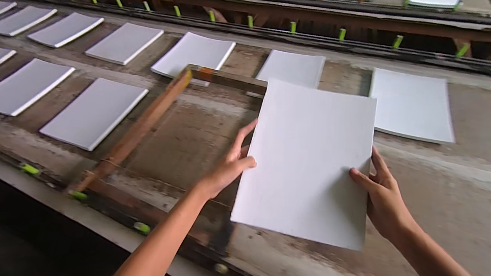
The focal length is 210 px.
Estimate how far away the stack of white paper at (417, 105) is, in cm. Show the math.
Opposite edges: (368, 95), (448, 95)
Actual size ≈ 24.0 cm
Size in the image = 448 − 368 = 80 px
Depth = focal length × actual size / size in the image = 210 × 24.0 / 80 = 63.0 cm
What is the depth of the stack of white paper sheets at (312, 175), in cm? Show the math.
Opposite edges: (330, 91), (298, 238)
Actual size ≈ 26.4 cm
Size in the image = √((330 − 298)² + (238 − 91)²) = 150 px
Depth = focal length × actual size / size in the image = 210 × 26.4 / 150 = 37.0 cm
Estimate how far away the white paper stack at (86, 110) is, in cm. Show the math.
Opposite edges: (39, 131), (147, 90)
Actual size ≈ 39.4 cm
Size in the image = √((147 − 39)² + (131 − 90)²) = 116 px
Depth = focal length × actual size / size in the image = 210 × 39.4 / 116 = 71.3 cm
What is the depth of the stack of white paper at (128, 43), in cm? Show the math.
Opposite edges: (85, 53), (163, 30)
Actual size ≈ 36.7 cm
Size in the image = √((163 − 85)² + (53 − 30)²) = 81 px
Depth = focal length × actual size / size in the image = 210 × 36.7 / 81 = 95.1 cm
